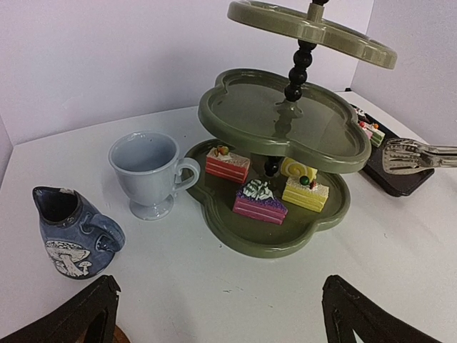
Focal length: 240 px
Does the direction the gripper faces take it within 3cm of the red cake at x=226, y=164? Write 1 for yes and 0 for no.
0
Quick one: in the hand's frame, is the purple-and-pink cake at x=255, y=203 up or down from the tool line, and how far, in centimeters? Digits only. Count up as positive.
-9.1
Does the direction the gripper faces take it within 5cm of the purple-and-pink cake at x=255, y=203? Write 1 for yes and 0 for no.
0
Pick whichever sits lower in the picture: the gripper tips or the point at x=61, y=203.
the gripper tips
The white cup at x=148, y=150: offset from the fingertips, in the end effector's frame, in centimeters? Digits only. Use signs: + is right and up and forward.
(-10.0, -2.8, 23.7)
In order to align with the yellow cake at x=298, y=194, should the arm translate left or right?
right
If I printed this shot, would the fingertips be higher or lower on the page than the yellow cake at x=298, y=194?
lower
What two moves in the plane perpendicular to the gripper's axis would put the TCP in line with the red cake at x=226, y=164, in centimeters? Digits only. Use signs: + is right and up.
(0.6, -6.8)
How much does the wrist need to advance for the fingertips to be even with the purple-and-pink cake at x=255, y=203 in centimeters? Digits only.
20.6
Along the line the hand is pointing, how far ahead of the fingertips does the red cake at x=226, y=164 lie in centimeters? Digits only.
27.8
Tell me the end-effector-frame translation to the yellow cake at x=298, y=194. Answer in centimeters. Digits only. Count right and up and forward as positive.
(11.3, -9.5, 23.2)
